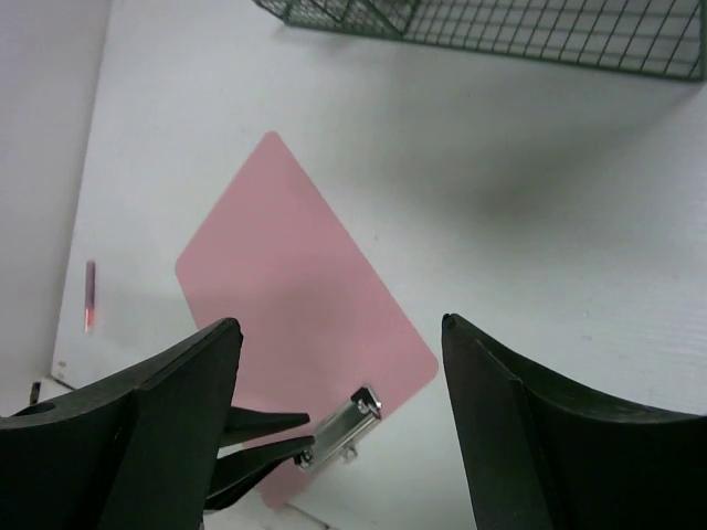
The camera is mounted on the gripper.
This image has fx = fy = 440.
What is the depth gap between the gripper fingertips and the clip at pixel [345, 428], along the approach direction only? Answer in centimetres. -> About 4.5 centimetres.
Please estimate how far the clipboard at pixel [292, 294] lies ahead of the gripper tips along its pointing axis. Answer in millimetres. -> About 163 millimetres.
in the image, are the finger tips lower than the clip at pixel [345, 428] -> No.
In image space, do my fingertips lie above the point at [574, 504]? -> Yes.
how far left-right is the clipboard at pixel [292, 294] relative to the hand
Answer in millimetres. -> Left: 53 millimetres.
